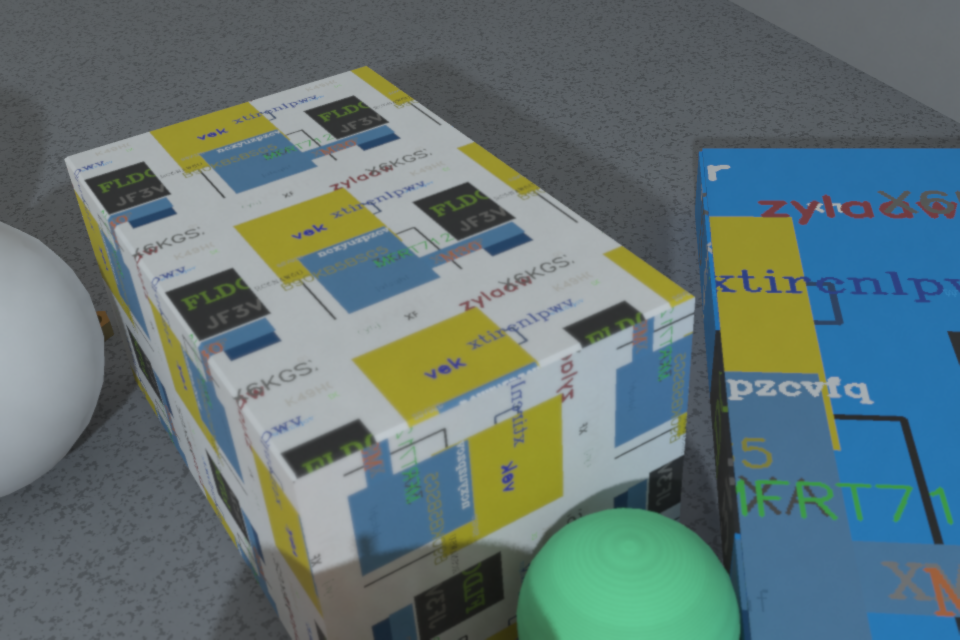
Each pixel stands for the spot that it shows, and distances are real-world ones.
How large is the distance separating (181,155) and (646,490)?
0.418 ft

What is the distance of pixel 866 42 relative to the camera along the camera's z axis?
414mm

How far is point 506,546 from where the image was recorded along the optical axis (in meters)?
0.205

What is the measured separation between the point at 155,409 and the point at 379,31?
0.820 feet

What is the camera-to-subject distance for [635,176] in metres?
0.368

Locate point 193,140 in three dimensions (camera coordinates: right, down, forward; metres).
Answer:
(-0.067, -0.042, 0.258)

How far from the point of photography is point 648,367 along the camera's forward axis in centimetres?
20.2

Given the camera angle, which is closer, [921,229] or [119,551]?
[119,551]

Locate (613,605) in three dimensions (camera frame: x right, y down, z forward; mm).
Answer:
(22, 47, 183)

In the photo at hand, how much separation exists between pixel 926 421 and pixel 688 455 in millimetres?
54

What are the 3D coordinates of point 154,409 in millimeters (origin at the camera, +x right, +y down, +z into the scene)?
(-83, 23, 283)

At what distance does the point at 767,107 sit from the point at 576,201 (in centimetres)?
9.4

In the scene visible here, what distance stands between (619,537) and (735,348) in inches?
3.19

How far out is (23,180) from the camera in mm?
390

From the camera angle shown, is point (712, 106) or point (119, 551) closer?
point (119, 551)

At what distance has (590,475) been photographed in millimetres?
209

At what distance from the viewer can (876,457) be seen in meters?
0.227

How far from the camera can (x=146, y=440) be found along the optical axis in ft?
0.910

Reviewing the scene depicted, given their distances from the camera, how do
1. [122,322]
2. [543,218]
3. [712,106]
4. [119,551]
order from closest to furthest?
[543,218]
[119,551]
[122,322]
[712,106]

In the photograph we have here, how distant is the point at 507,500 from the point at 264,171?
9.5 cm

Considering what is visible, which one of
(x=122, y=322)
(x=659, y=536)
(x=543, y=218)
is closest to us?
(x=659, y=536)

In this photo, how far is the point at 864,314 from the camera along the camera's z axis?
26.5cm

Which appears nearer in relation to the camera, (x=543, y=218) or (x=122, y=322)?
(x=543, y=218)
